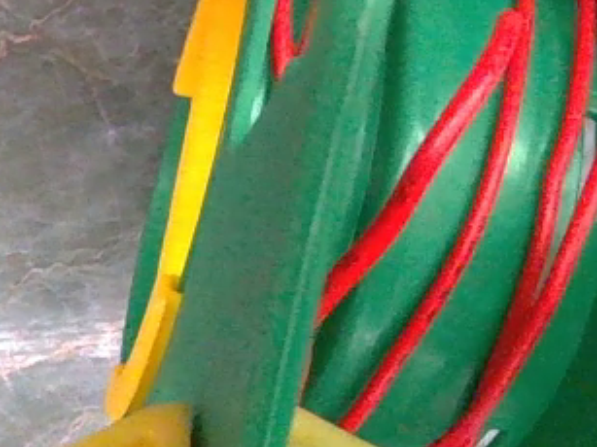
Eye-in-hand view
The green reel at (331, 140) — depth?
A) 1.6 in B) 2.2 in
B) 2.2 in
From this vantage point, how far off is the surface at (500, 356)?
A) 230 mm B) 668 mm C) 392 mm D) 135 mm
D) 135 mm
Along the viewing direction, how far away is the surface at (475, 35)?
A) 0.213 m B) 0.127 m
B) 0.127 m
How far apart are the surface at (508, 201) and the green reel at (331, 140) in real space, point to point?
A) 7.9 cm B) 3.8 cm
A) 7.9 cm
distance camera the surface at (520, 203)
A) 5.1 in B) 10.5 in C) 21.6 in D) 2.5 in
A) 5.1 in
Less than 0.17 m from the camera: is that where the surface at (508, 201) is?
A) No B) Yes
B) Yes
